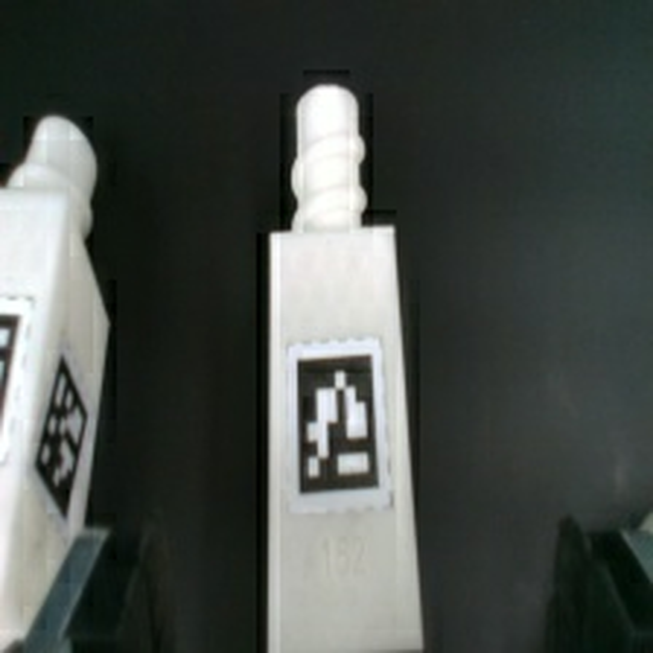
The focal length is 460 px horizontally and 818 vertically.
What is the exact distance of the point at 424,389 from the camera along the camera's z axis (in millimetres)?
158

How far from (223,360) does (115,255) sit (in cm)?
4.6

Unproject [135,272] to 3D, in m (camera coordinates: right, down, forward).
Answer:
(-0.070, -0.010, 0.165)

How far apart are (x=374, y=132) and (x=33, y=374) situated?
0.403 feet

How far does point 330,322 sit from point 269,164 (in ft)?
0.218

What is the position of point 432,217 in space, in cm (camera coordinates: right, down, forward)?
(3.8, -2.2, 17.3)

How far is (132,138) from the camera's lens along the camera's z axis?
0.178m

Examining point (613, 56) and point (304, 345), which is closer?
point (304, 345)

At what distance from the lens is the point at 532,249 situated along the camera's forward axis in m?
0.171

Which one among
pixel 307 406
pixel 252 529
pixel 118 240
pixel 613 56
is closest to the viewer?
pixel 307 406

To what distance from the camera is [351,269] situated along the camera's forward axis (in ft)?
0.421

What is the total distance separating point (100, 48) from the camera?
0.188 m

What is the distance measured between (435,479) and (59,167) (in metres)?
0.136

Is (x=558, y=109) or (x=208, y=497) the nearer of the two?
(x=208, y=497)

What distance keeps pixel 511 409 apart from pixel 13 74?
0.669 ft

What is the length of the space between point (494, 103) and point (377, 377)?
0.332ft

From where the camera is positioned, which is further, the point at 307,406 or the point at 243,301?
the point at 243,301

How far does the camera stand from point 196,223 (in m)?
0.170

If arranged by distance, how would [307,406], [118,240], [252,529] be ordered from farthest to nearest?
[118,240], [252,529], [307,406]

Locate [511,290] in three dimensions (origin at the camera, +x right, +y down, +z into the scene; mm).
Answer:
(65, -6, 167)

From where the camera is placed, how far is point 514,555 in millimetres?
145

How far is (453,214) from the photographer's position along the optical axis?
0.173 meters

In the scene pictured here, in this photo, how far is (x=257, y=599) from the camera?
0.463 ft
